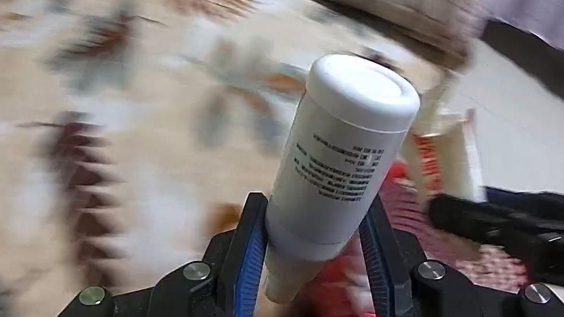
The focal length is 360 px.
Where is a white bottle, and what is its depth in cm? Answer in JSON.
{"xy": [341, 166], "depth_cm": 8.5}
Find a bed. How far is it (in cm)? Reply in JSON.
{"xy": [29, 85], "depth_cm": 26.2}
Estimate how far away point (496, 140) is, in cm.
117.5
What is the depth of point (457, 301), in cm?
6.6
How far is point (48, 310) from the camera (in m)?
0.147
